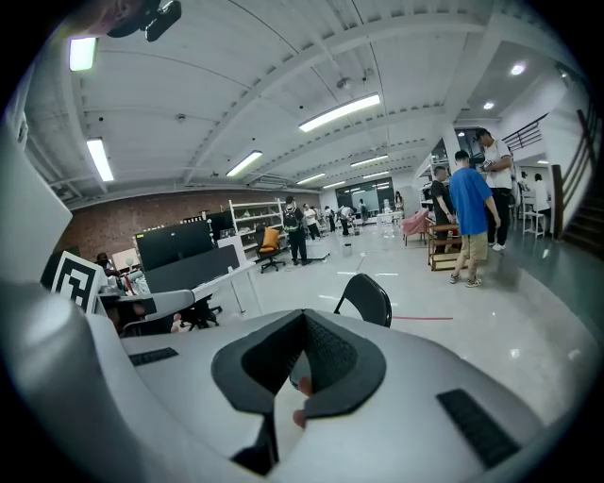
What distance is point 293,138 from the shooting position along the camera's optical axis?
2783mm

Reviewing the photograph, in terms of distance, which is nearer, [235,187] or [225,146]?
[225,146]

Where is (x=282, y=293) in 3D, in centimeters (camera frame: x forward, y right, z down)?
(223.5, -35.5, 88.1)

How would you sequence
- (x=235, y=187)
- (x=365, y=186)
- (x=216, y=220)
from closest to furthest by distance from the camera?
1. (x=216, y=220)
2. (x=235, y=187)
3. (x=365, y=186)

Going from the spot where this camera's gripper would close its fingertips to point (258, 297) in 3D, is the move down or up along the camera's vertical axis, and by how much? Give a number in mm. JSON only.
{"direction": "down", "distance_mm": 603}

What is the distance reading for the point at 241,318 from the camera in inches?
67.12

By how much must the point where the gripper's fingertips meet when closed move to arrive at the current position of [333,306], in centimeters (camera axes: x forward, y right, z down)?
(157.7, 37.3, 77.9)

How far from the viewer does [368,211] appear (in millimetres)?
5162

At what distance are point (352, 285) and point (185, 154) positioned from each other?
3617 mm

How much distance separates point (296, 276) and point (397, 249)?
248.1cm

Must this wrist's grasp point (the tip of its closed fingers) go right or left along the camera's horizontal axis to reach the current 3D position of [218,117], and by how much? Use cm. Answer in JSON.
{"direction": "left", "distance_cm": 129.0}

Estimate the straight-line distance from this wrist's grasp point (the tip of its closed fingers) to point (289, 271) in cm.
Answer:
317.2

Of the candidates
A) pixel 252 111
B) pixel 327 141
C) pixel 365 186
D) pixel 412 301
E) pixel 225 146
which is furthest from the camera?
pixel 365 186

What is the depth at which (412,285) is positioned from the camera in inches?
64.73

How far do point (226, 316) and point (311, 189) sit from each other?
206.00 inches

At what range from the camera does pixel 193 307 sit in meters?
1.33

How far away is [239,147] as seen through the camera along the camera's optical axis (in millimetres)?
2635

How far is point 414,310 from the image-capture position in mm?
1215

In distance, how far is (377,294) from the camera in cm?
54.5

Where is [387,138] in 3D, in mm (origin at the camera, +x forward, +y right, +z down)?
(3133, 2293, -2819)

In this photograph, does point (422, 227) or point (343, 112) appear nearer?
point (343, 112)

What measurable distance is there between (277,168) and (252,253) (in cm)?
297.6

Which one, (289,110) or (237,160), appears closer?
(289,110)

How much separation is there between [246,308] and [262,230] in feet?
7.12

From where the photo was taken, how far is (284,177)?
5199mm

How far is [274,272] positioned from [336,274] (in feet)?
4.92

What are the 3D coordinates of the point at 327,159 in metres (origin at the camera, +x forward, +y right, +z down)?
(4.472, 0.768, -2.731)
